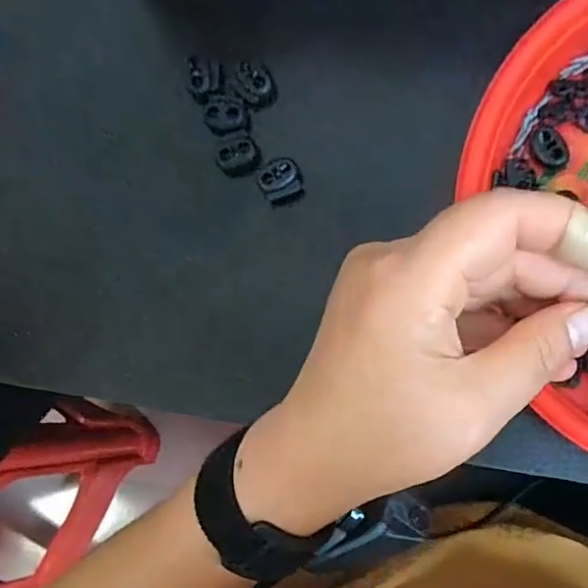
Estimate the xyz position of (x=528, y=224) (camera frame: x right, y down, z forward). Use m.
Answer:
(0.071, -0.019, 0.165)

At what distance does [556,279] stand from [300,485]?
0.378ft

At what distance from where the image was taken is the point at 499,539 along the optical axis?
0.285 m

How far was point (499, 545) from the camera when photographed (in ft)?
0.928

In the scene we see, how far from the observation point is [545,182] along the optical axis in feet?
0.894

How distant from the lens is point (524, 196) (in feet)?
0.545

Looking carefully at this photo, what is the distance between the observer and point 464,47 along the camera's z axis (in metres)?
0.315

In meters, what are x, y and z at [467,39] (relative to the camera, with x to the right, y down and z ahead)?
(0.094, -0.124, 0.313)

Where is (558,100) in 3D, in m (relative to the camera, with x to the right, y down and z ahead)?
(0.129, -0.088, 0.277)

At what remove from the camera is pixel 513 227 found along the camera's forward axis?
0.541 ft

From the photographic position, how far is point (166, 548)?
0.811 feet

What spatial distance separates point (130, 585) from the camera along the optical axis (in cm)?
24.0

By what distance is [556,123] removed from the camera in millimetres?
274
